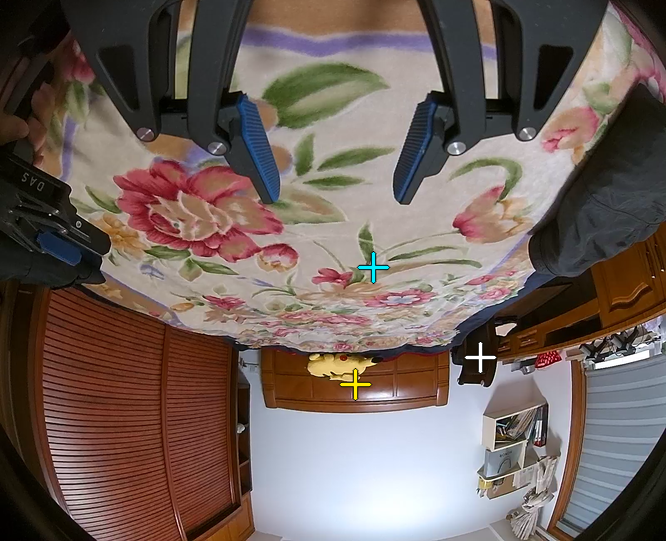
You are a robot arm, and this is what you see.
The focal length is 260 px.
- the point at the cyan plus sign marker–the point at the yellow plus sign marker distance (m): 1.535
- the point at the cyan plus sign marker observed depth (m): 0.518
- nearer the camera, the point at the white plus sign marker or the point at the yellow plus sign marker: point at the white plus sign marker
